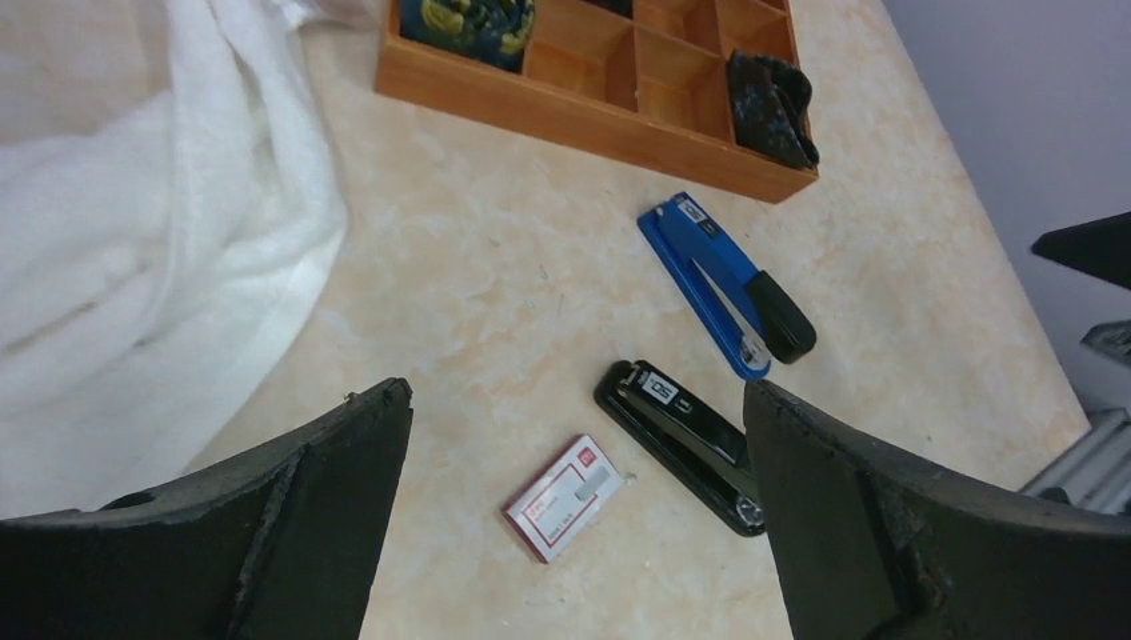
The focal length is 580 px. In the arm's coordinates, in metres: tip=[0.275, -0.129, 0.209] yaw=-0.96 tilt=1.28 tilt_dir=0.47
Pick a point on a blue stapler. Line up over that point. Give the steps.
Blue stapler: at (704, 260)
Going straight down, the gripper lands at: (429, 476)
Gap right in the picture ~ 0.176 m
Gap up in the picture ~ 0.156 m
Picture right, in the arm's axes = (cos(yaw), sin(yaw)) = (cos(-0.96), sin(-0.96)) = (0.574, -0.819)
Picture up, in the arm's axes = (-sin(yaw), cos(yaw)) = (0.819, 0.574)
Move = gap right * picture right + gap up * picture up = 0.176 * (0.574, -0.819) + 0.156 * (0.819, 0.574) = (0.229, -0.055) m
Target = tip + move = (0.275, -0.129) + (0.229, -0.055) = (0.504, -0.184) m
Distance to move = sqrt(0.229**2 + (-0.055)**2) = 0.236 m
Already lined up (within 0.02 m)? 0.236 >= 0.02, so no
